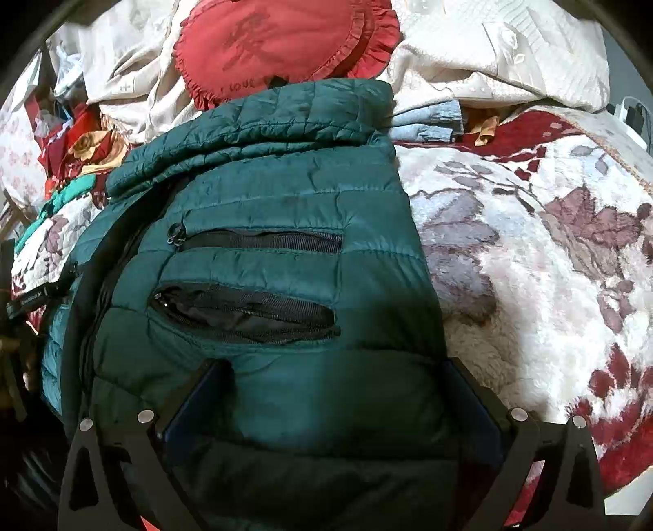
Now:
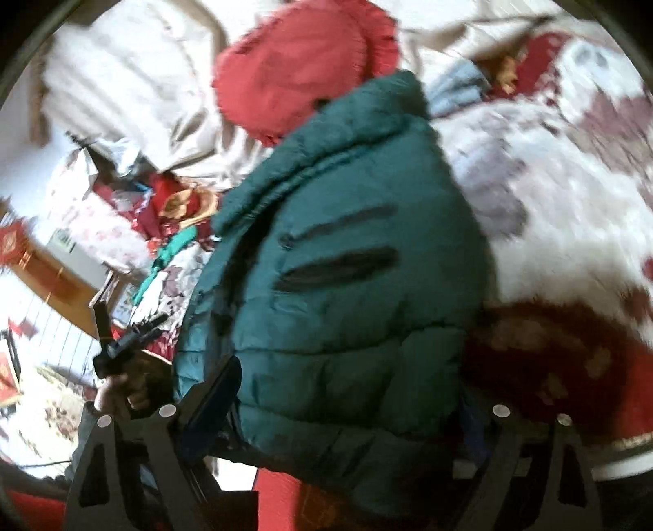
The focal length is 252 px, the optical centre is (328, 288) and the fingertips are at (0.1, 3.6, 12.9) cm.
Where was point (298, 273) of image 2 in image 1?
[179, 293]
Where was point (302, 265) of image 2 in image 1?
[188, 282]
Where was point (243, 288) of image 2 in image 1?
[112, 283]
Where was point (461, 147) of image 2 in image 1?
[423, 185]
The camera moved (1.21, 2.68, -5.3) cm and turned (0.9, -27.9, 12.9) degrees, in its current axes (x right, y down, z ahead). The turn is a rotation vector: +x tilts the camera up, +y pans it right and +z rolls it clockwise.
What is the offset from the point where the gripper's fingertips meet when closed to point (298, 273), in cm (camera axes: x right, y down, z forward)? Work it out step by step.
Same point in image 1: (179, 293)
Lens distortion: noticeable, but triangulation still works here
With the camera's turn undone = (179, 293) rotated by (-0.9, 27.9, -12.9) degrees = (320, 312)
Shift in y = 312 − 273 = 39 px
Pixels from centre = 312 − 288 = 24 px
Depth = (focal length × move down − pixels from centre × move ahead) ÷ shift = (252 × 2.68 − 24 × (-5.3)) ÷ 39 = (675.36 − (-127.2)) ÷ 39 = 802.56 ÷ 39 = 20.6 cm
Right of the camera = (x − centre x) × depth ÷ focal length = (298 − 328) × 20.6 ÷ 252 = -2.5 cm
Down from the camera = (y − centre y) × depth ÷ focal length = (273 − 288) × 20.6 ÷ 252 = -1.2 cm
Offset = (right, down, depth) − fingertips = (-2.5, -1.2, 20.6) − (0.1, 3.6, 12.9) = (-2.6, -4.8, 7.7) cm
Would the fingertips close on that exact spot? no
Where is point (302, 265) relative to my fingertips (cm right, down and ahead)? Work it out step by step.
Same point in image 1: (188, 282)
Lens distortion: noticeable, but triangulation still works here
With the camera's turn undone = (188, 282) rotated by (-0.9, 27.9, -12.9) degrees = (324, 301)
Shift in y = 301 − 265 = 36 px
Pixels from centre = 301 − 288 = 13 px
Depth = (focal length × move down − pixels from centre × move ahead) ÷ shift = (252 × 2.68 − 13 × (-5.3)) ÷ 36 = (675.36 − (-68.9)) ÷ 36 = 744.26 ÷ 36 = 20.7 cm
Right of the camera = (x − centre x) × depth ÷ focal length = (302 − 328) × 20.7 ÷ 252 = -2.1 cm
Down from the camera = (y − centre y) × depth ÷ focal length = (265 − 288) × 20.7 ÷ 252 = -1.9 cm
Offset = (right, down, depth) − fingertips = (-2.1, -1.9, 20.7) − (0.1, 3.6, 12.9) = (-2.2, -5.5, 7.8) cm
Would the fingertips close on that exact spot? no
